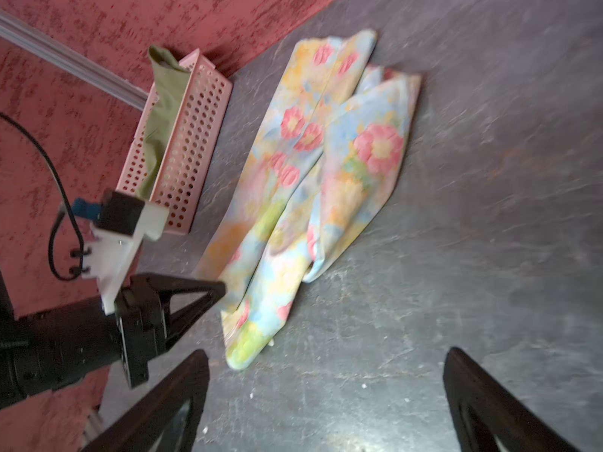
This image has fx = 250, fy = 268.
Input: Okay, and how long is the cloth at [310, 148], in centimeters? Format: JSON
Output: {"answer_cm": 37.1}
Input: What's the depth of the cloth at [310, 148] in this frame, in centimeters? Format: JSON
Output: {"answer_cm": 31.5}
